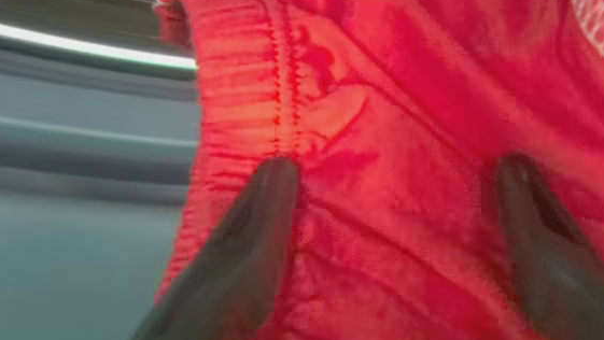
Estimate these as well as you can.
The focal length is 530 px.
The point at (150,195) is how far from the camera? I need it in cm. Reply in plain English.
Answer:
It's about 12.6 cm away.
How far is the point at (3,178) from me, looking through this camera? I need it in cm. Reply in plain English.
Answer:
Maybe 11.9 cm.
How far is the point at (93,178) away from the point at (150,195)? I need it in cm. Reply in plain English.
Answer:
Around 1.3 cm.
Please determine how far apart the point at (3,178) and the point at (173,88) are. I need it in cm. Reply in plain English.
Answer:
3.9 cm
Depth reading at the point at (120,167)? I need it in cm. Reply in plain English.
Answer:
Close to 12.7 cm.
